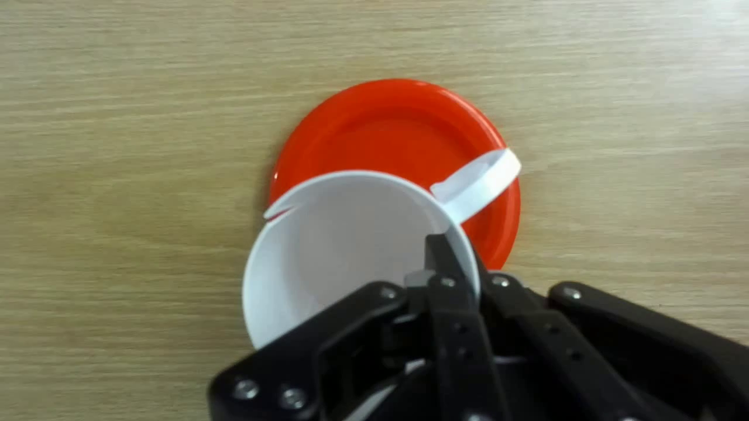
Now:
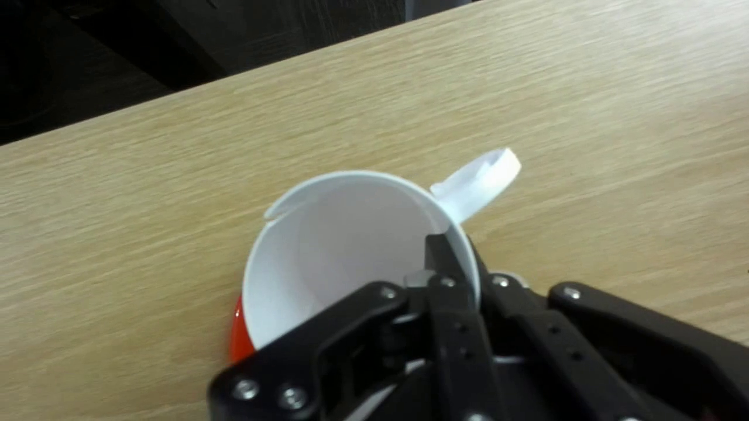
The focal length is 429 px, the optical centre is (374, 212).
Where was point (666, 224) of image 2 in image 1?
[701, 195]
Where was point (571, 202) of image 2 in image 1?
[628, 156]
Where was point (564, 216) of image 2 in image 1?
[619, 167]
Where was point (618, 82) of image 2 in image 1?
[700, 61]
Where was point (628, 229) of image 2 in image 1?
[669, 192]
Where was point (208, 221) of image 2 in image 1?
[301, 89]
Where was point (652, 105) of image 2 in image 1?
[722, 90]
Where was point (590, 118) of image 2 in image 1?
[666, 87]
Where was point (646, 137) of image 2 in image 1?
[708, 116]
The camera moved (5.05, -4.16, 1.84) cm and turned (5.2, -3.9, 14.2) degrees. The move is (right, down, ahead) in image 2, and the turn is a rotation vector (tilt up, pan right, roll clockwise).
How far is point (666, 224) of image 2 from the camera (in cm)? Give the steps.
Match in image 1: (701, 195)
Lens distortion: small
With the camera's turn undone = (701, 195) rotated by (-5.2, 3.9, -14.2) degrees = (736, 146)
Parallax in y = 146 - 224 = -78 px
Pixels from centre = 146 - 212 = -66 px
Depth = (focal length * move down - pixels from centre * move ahead) / parallax = (429 * (-4.16) - (-66) * 1.84) / (-78) = (-1784.64 - (-121.44)) / (-78) = -1663.2 / (-78) = 21.3 cm
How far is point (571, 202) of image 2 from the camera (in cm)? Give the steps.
Match in image 1: (628, 156)
Lens distortion: small
With the camera's turn undone = (628, 156) rotated by (-5.2, 3.9, -14.2) degrees = (647, 128)
Parallax in x = 647 - 571 = 76 px
Pixels from centre = 647 - 374 = 273 px
Depth = (focal length * move right - pixels from centre * move ahead) / parallax = (429 * 5.05 - 273 * 1.84) / 76 = (2166.45 - 502.32) / 76 = 1664.13 / 76 = 21.9 cm
